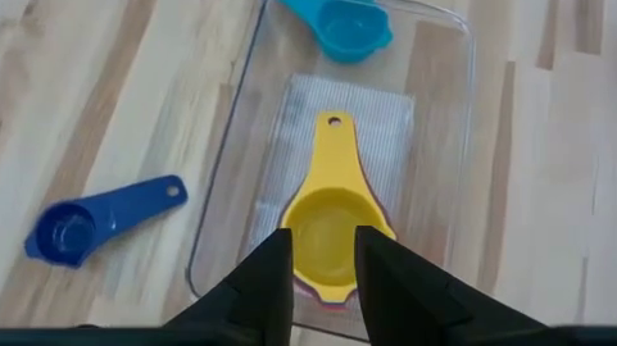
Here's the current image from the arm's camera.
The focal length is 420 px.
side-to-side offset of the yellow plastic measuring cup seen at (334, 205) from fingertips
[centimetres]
2.7 centimetres to the right

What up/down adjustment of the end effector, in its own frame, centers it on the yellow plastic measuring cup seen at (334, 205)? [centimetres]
7.7 centimetres down

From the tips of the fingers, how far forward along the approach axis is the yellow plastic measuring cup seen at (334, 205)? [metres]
approximately 0.195 metres

